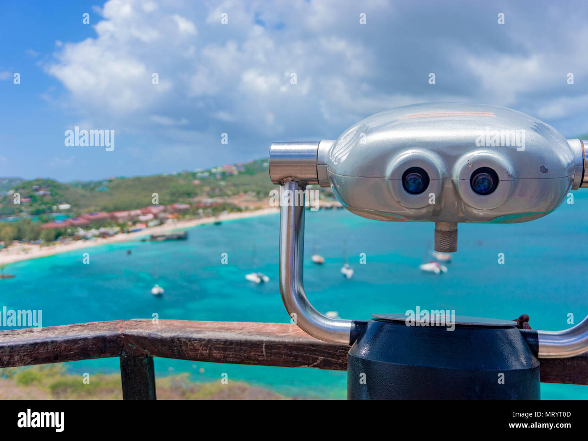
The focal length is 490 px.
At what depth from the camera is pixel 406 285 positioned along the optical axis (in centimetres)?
3092

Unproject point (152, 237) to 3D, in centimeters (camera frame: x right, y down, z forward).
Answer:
(-1116, 133, 3854)

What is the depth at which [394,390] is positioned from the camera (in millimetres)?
662

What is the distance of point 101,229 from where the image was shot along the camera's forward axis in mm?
34163

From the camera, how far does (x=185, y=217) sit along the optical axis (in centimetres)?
3950

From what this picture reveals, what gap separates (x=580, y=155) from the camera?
27.3 inches

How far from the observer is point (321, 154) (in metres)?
0.77

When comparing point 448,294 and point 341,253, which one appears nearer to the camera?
point 448,294

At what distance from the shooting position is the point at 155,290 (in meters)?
31.3

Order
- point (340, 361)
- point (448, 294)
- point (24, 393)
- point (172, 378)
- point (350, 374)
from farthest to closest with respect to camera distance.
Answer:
point (448, 294) > point (172, 378) > point (24, 393) > point (340, 361) > point (350, 374)

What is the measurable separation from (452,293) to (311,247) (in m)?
13.3

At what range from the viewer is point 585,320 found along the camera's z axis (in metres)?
0.75

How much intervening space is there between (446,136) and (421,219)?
0.11 m

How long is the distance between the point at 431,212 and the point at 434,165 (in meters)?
0.07

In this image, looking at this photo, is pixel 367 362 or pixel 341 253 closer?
pixel 367 362

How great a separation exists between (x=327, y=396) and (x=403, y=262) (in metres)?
17.6

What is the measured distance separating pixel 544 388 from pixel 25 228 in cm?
3042

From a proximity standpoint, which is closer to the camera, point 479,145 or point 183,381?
point 479,145

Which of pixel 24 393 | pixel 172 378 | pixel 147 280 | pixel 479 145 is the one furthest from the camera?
pixel 147 280

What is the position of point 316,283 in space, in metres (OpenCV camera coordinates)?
(1.48, 4.11, 31.83)

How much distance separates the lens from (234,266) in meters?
36.8

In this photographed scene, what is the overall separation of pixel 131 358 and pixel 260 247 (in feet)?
123

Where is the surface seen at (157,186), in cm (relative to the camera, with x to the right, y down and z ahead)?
(-1012, -252, 3626)
